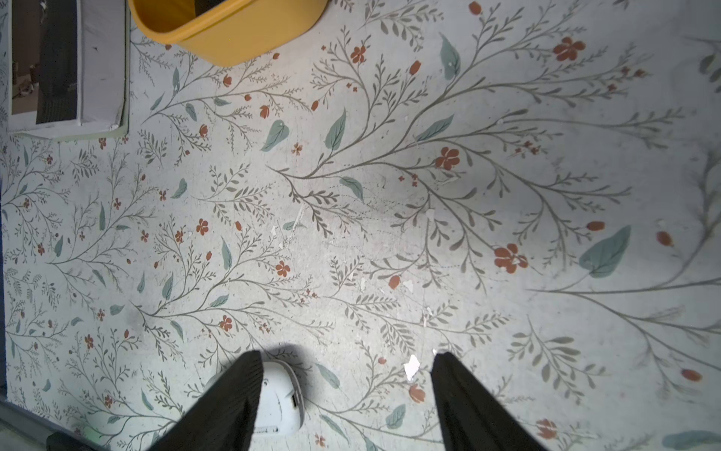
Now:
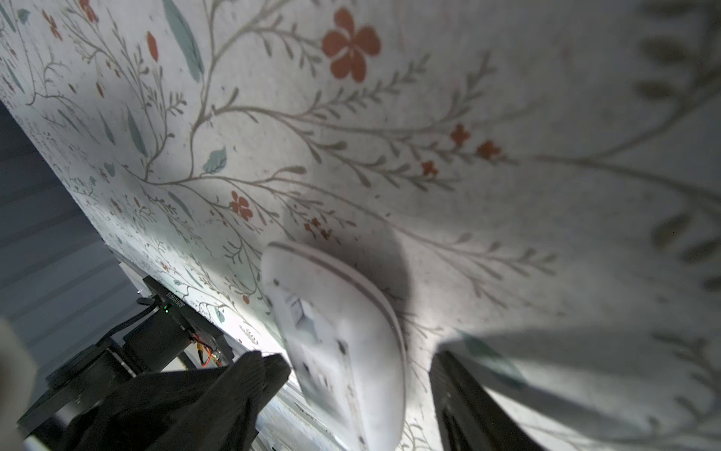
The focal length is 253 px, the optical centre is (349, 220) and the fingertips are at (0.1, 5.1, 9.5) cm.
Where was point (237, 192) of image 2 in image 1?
[227, 315]
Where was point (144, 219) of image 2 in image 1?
[121, 348]
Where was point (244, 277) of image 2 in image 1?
[208, 377]
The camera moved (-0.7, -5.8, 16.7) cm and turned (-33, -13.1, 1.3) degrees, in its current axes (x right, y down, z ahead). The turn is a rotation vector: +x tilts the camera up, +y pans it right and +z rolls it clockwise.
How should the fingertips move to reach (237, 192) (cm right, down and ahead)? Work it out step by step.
Same point in image 1: (227, 315)
Lens distortion: small
Corrected for the turn = (227, 315) rotated by (33, 13.1, -1.3) degrees = (297, 164)
Parallax in x = 297 - 237 = 60 px
Pixels from centre = 297 - 349 = -52 px
Depth = (focal length * move right - pixels from centre * move ahead) / parallax = (253 * (-0.7) - (-52) * 16.7) / 60 = (-177.1 - (-868.4)) / 60 = 691.3 / 60 = 11.5 cm
Right of the camera = (x - centre x) * depth / focal length = (237 - 349) * 11.5 / 253 = -5.1 cm
Down from the camera = (y - centre y) * depth / focal length = (192 - 220) * 11.5 / 253 = -1.3 cm
Offset = (right, down, depth) - fingertips = (-5.1, -1.3, 11.5) - (0.1, 5.1, 9.5) = (-5.2, -6.4, 2.0) cm
Between the fingers? no
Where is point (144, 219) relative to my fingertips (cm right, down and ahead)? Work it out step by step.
Same point in image 1: (121, 348)
Lens distortion: small
Corrected for the turn = (121, 348) rotated by (33, 13.1, -1.3) degrees = (225, 189)
Parallax in x = 225 - 144 = 81 px
Pixels from centre = 225 - 349 = -124 px
Depth = (focal length * move right - pixels from centre * move ahead) / parallax = (253 * (-0.7) - (-124) * 16.7) / 81 = (-177.1 - (-2070.8)) / 81 = 1893.7 / 81 = 23.4 cm
Right of the camera = (x - centre x) * depth / focal length = (144 - 349) * 23.4 / 253 = -19.0 cm
Down from the camera = (y - centre y) * depth / focal length = (219 - 220) * 23.4 / 253 = -0.1 cm
Offset = (right, down, depth) - fingertips = (-19.0, -0.1, 23.4) - (0.1, 5.1, 9.5) = (-19.1, -5.2, 13.9) cm
Between the fingers? no
